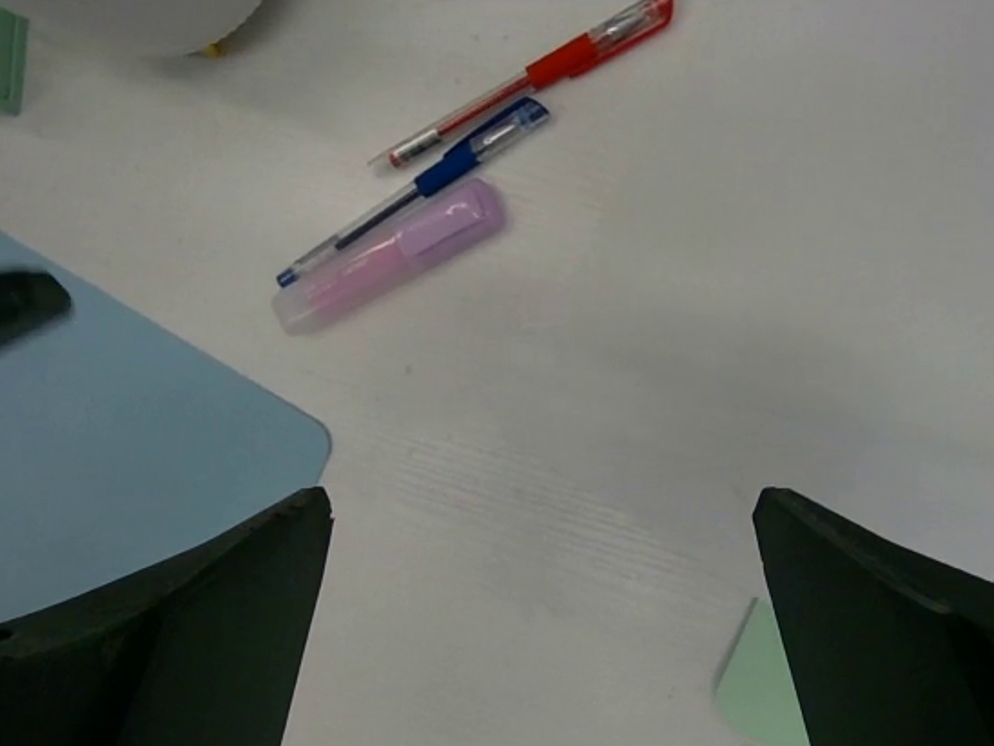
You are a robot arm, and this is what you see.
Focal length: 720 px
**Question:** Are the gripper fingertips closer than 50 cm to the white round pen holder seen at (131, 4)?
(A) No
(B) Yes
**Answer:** B

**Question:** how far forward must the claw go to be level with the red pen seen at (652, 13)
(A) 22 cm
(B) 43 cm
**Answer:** A

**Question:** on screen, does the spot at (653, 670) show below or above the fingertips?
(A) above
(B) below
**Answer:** B

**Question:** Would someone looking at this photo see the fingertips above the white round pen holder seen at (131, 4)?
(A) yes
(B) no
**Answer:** B

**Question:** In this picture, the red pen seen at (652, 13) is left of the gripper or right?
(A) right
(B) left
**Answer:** A

